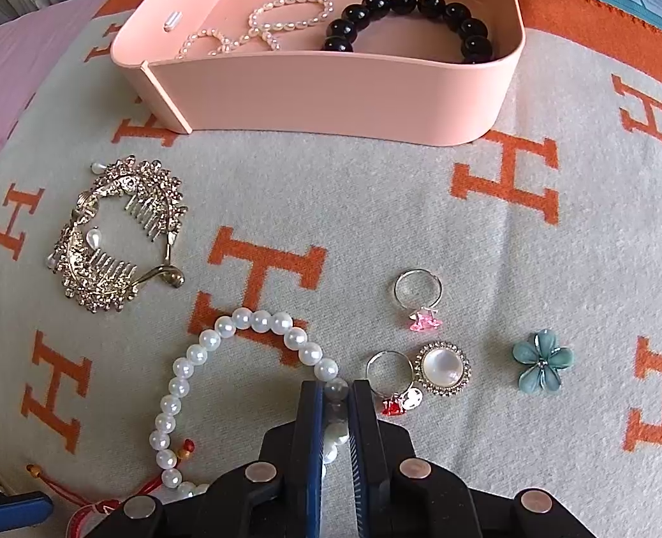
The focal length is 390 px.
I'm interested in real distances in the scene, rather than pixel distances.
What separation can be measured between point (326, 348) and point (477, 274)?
6.0cm

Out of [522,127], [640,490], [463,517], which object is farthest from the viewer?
[522,127]

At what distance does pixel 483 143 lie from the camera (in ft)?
0.502

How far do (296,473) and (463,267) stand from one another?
0.308ft

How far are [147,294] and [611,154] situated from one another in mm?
219

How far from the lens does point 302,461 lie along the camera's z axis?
0.080 meters

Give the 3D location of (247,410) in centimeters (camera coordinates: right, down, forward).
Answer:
(-3.0, 5.0, 13.1)

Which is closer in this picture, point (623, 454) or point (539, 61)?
point (623, 454)

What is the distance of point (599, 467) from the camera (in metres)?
0.106

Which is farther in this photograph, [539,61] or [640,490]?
[539,61]

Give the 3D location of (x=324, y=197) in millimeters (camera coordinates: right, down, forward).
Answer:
(-3, -28, 153)

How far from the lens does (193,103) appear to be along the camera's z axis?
0.154 metres

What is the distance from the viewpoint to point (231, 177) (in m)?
0.163

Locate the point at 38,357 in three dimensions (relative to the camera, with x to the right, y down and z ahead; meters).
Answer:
(-0.145, 0.040, 0.150)

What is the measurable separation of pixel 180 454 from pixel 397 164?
14.1 centimetres

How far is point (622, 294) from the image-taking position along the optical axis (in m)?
0.125

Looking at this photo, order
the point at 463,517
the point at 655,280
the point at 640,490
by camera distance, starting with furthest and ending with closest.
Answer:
the point at 655,280
the point at 640,490
the point at 463,517

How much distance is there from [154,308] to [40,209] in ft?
0.372

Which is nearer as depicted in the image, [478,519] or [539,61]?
[478,519]

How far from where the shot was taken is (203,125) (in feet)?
0.557

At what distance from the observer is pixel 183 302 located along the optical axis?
0.147 metres

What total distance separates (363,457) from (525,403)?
0.071 metres

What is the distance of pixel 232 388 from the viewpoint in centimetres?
13.4
